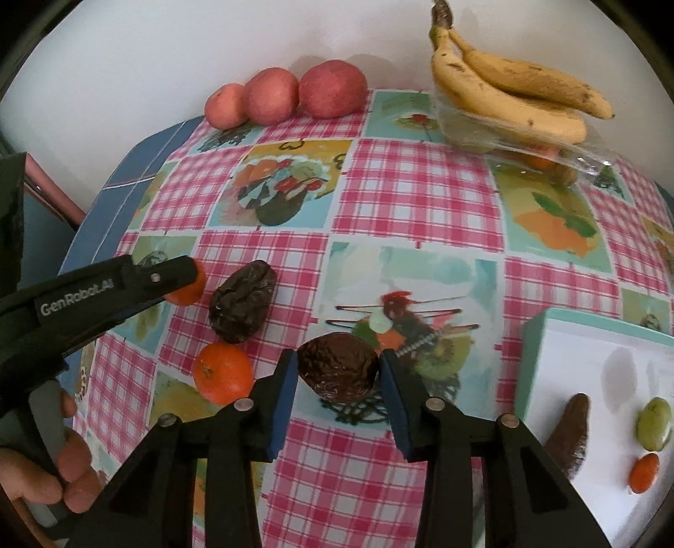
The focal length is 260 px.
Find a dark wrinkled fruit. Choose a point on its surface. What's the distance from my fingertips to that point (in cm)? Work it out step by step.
Where the fingertips would meet: at (338, 361), depth ≈ 12.9 cm
Dark wrinkled fruit: at (239, 305), depth ≈ 14.7 cm
Ahead = object depth - fingertip depth = 14.7 - 12.9 = 1.8 cm
Right of the fingertips ≈ -5.8 cm
Down from the fingertips ≈ -2.7 cm
Total distance = sqrt(ahead^2 + right^2 + down^2) = sqrt(1.8^2 + (-5.8)^2 + (-2.7)^2) = 6.6 cm
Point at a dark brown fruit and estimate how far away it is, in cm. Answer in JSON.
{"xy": [338, 364], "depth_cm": 10.5}
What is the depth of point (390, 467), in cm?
12.0
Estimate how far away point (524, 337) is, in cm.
12.7
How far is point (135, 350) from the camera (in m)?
0.182
